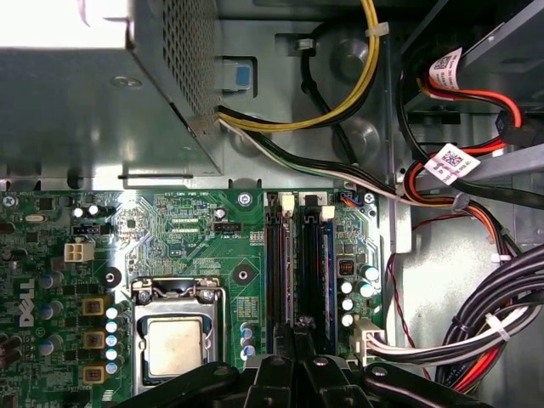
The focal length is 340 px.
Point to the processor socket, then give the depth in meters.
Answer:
(176, 344), 0.184 meters

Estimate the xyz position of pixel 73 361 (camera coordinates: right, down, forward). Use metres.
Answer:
(-0.111, 0.086, 0.187)

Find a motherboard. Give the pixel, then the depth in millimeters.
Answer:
(195,246), 193 millimeters

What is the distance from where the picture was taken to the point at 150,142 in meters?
0.119

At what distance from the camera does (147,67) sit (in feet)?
0.206

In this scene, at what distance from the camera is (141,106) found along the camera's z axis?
82mm

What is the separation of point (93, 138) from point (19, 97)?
0.037m

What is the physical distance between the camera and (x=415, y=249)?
0.214 metres

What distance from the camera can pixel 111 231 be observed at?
0.191 metres

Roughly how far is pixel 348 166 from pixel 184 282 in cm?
11.5

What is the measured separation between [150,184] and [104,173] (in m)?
0.026

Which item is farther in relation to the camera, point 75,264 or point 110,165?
point 75,264

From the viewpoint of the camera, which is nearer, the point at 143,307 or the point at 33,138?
the point at 33,138

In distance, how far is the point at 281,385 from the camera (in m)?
0.089

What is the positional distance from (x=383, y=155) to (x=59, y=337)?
0.217 meters

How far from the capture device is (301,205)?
0.628ft

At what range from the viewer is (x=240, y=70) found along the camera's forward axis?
0.687ft

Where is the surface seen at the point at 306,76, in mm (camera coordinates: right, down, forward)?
(22, -83, 209)

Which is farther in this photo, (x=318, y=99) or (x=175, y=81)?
(x=318, y=99)
